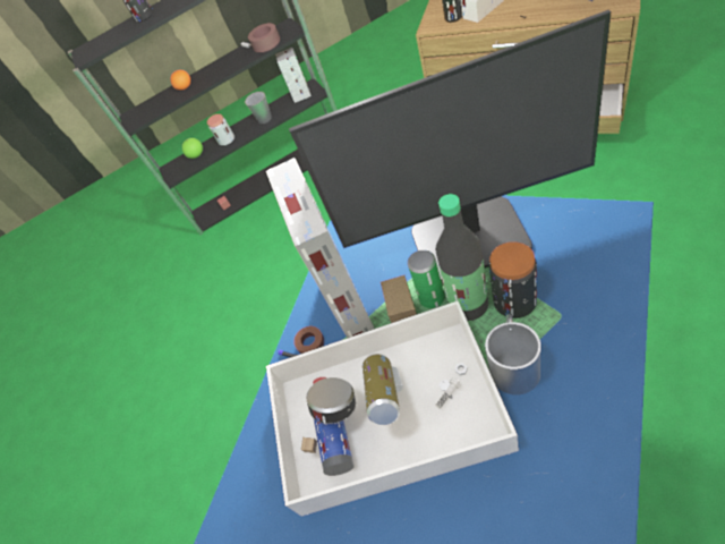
Operator: Depth estimate for the can at [331, 400], please.
[A] 59.8 in [B] 36.0 in
Robot: [B] 36.0 in
Operator: Depth estimate for the monitor at [462, 141], please.
[A] 53.8 in [B] 37.2 in
Robot: [B] 37.2 in
Operator: Depth estimate for the surface at [546, 34], please.
[A] 58.0 in [B] 18.1 in [C] 10.1 in [D] 32.4 in
Robot: [D] 32.4 in
